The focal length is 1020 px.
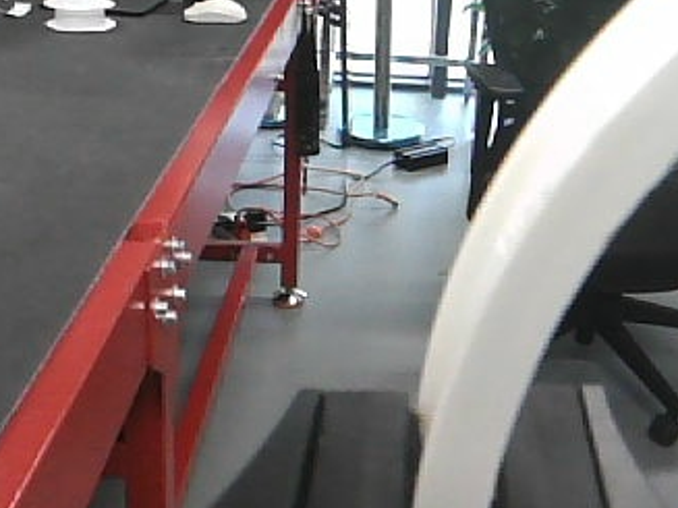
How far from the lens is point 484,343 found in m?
0.08

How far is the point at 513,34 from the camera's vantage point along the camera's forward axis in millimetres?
2012

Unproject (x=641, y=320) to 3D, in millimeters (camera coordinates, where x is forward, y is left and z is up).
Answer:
(2113, -632, -140)

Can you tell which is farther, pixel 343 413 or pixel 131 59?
pixel 131 59

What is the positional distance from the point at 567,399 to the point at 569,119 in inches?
1.41

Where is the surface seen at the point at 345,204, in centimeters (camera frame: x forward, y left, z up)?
(279.8, -1.7, 13.6)

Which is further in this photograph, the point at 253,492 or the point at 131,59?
the point at 131,59

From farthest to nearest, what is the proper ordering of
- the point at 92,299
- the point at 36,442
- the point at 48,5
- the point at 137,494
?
the point at 48,5 > the point at 137,494 > the point at 92,299 > the point at 36,442

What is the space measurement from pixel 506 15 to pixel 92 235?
1295mm

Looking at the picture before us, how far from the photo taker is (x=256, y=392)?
2.01 metres

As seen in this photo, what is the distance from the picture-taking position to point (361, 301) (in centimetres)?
233.6

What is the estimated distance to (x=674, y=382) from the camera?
2.07 metres

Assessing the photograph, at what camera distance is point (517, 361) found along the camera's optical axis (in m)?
0.08

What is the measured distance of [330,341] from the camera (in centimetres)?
218.6

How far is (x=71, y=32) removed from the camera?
5.221 feet

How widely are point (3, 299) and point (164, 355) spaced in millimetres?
151

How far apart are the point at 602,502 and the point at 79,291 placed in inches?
30.91

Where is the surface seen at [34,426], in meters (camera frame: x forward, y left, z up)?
(0.673, 0.188, -0.106)

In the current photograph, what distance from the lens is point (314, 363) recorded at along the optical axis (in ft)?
6.90

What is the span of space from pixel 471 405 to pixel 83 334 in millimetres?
720

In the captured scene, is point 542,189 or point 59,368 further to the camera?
point 59,368

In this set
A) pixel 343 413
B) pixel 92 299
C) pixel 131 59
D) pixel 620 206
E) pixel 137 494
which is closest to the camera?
pixel 620 206
